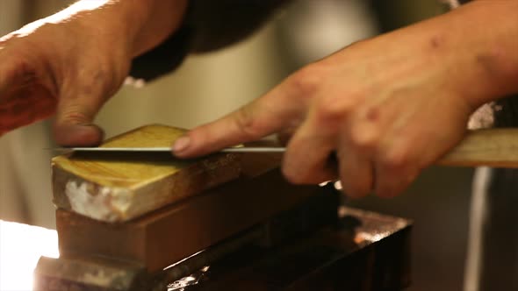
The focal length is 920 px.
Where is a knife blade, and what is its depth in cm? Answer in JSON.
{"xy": [169, 150], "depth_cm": 53.4}
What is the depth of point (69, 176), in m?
0.517
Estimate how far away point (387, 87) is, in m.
0.505
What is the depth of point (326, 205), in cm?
64.3
